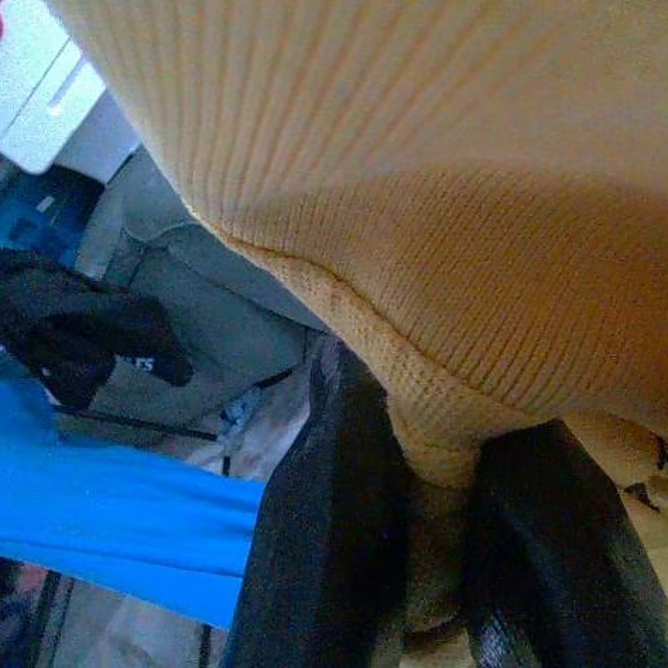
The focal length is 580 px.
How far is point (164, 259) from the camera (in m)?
0.967
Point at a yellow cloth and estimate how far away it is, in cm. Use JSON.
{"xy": [545, 201], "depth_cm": 6.0}
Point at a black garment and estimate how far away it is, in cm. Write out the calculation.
Location: (19, 287)
Opposite edges: (39, 378), (78, 273)
Size in the image = sqrt((78 - 39)^2 + (378 - 273)^2) = 112 px
True size: about 15.6 cm
Depth = focal length * true size / size in the image = 580 * 15.6 / 112 = 80.8 cm
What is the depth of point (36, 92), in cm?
95.6
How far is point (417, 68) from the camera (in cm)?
6.0
